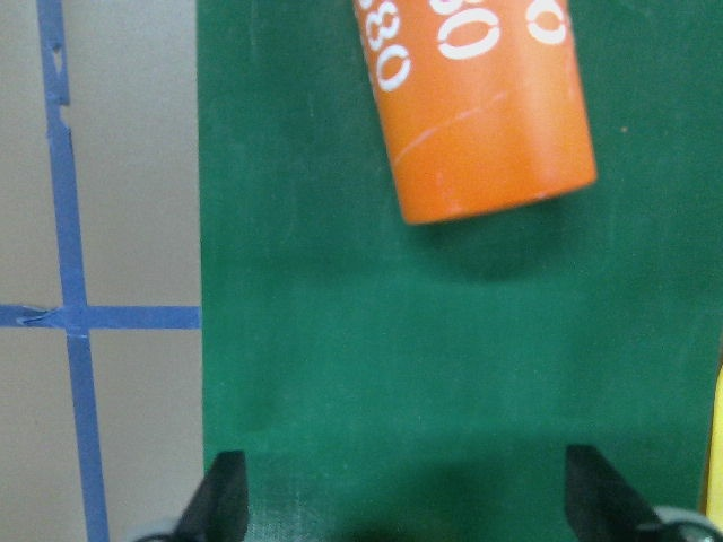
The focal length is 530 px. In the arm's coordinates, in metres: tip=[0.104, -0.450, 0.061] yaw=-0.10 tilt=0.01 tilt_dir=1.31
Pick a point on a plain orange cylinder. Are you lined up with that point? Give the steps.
Plain orange cylinder: pixel (476, 78)
Where the gripper would land: (402, 460)
Offset right in the picture ≈ 0.016 m
Offset up in the picture ≈ 0.104 m
Picture right, in the arm's axes = (cos(yaw), sin(yaw)) = (cos(-0.10), sin(-0.10)) = (0.995, -0.100)
Picture up, in the arm's axes = (-sin(yaw), cos(yaw)) = (0.100, 0.995)
Move = offset right × picture right + offset up × picture up = 0.016 × (0.995, -0.100) + 0.104 × (0.100, 0.995) = (0.026, 0.102) m
New position = tip + move = (0.104, -0.450) + (0.026, 0.102) = (0.130, -0.348) m
Distance to move = √(0.026² + 0.102²) = 0.105 m
Lined up (within 0.02 m)? 0.105 ≥ 0.02, so no
